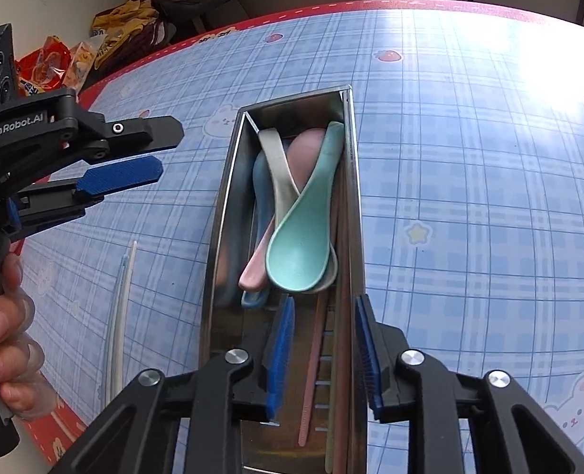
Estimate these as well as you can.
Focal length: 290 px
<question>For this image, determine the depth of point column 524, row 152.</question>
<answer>approx. 17.2 cm</answer>
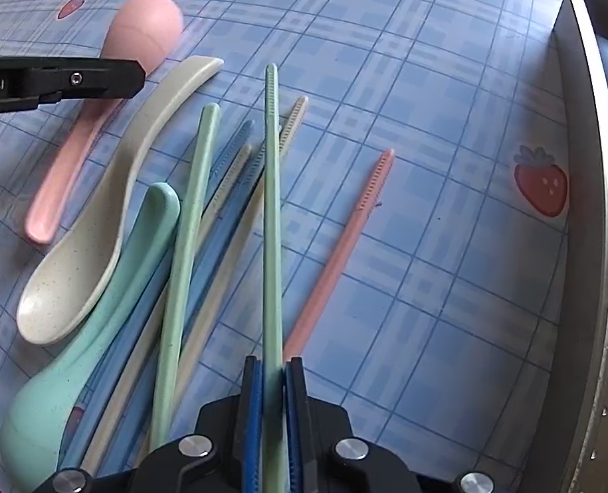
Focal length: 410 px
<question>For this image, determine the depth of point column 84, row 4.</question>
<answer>approx. 23.1 cm</answer>
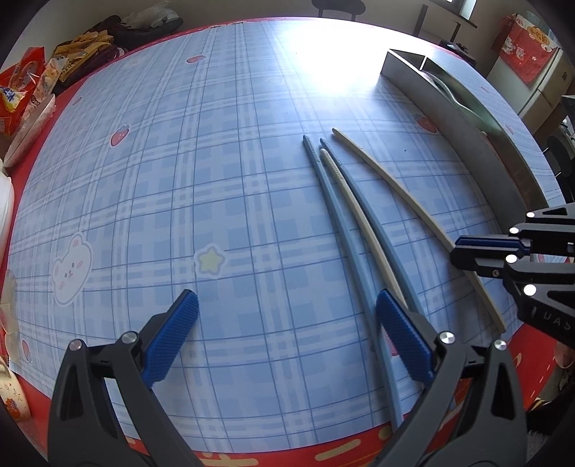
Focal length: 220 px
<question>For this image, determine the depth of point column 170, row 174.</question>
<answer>approx. 14.6 cm</answer>
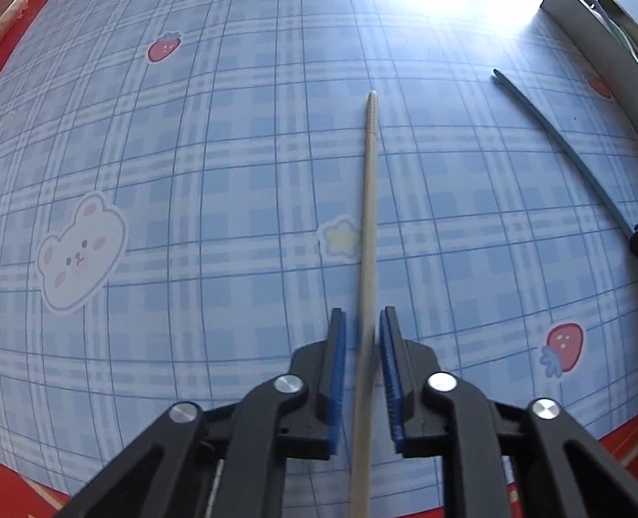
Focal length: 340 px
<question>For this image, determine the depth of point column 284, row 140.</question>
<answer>approx. 15.4 cm</answer>
